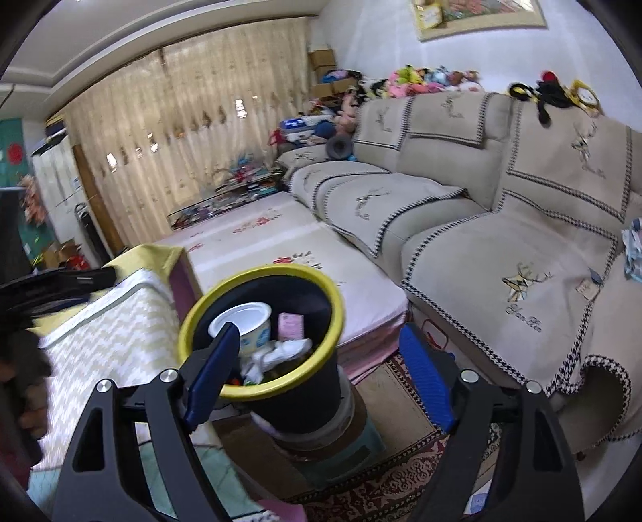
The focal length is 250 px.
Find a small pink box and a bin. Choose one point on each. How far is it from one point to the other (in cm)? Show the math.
Small pink box: at (290, 325), depth ≈ 41.6 cm
Bin: at (321, 398), depth ≈ 34.7 cm
Offset in the image plane ≈ 11.7 cm
Depth offset = 41.6 − 34.7 = 6.9 cm
Distance = √(offset in the image plane² + depth offset²) = √(11.7² + 6.9²) = 13.6 cm
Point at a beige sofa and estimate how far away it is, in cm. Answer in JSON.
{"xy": [502, 225], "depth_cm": 72.5}
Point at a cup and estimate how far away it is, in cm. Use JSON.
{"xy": [246, 325], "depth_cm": 34.1}
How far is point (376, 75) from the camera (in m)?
1.756
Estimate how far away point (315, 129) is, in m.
2.100
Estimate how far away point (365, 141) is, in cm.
184.3
